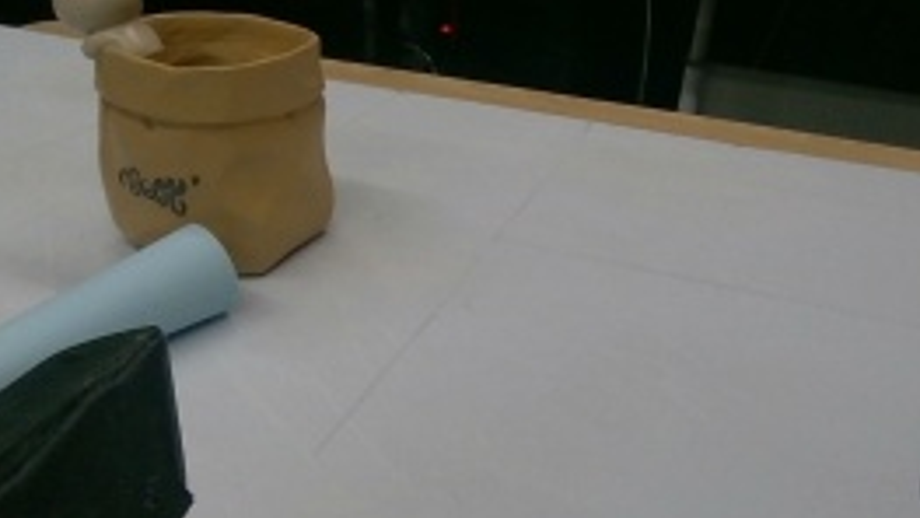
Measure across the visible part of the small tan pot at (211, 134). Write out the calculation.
Physical span ≈ 7.9 cm
Opposite edges: (99, 154), (322, 134)
Span in the image = √((322 − 99)² + (154 − 134)²) = 224 px
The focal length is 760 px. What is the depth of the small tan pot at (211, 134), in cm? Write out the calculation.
Distance from the camera = focal length × physical span ÷ span in the image = 760 × 7.9 ÷ 224 = 26.8 cm
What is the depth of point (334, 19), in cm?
154.5
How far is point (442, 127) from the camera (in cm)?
41.0
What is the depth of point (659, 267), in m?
0.298
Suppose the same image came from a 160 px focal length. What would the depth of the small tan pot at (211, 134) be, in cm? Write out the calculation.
Distance from the camera = focal length × physical span ÷ span in the image = 160 × 7.9 ÷ 224 = 5.6 cm
